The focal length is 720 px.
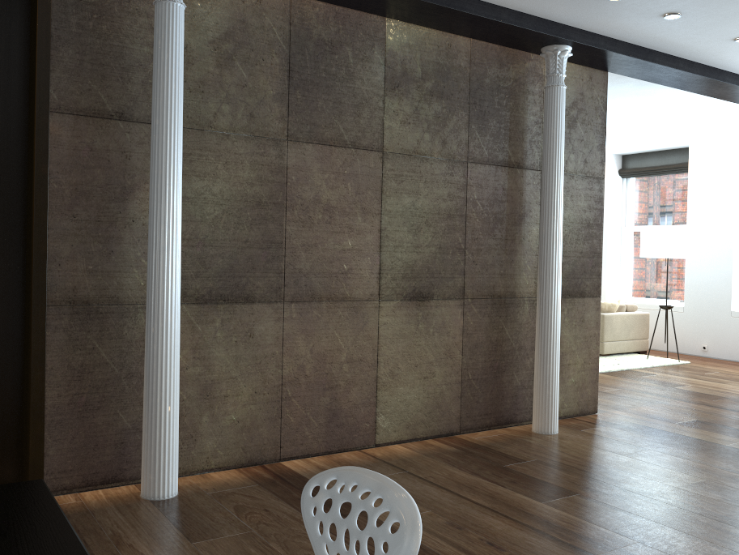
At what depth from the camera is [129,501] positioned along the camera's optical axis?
3.74 meters

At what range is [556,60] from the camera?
17.5ft

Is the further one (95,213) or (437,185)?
(437,185)

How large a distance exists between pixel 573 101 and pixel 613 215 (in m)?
6.03

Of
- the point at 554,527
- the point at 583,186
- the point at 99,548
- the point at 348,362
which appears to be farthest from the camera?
the point at 583,186

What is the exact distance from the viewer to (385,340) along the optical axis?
4910 millimetres

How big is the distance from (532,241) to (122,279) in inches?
124

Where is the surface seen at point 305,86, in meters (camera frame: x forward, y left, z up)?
(4.49, 0.40, 1.20)

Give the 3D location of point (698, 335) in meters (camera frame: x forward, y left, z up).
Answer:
(10.10, -4.60, -0.81)

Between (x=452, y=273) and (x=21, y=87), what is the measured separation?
3.00 metres

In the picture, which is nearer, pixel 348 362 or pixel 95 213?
pixel 95 213

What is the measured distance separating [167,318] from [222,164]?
3.29 ft

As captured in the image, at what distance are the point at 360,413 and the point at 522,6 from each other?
2.93 meters

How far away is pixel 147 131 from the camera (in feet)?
13.0

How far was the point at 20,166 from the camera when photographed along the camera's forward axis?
3831mm

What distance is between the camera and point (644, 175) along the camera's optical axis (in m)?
11.1

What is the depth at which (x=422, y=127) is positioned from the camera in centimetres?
501

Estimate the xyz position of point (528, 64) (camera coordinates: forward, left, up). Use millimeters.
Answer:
(5554, -1238, 1653)

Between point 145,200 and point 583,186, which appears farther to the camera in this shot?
point 583,186

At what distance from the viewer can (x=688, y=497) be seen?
159 inches

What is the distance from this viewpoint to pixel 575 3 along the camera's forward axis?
471 cm

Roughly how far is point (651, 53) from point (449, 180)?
206 centimetres

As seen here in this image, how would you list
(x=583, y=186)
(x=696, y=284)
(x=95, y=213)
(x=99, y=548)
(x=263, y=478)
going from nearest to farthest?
(x=99, y=548)
(x=95, y=213)
(x=263, y=478)
(x=583, y=186)
(x=696, y=284)
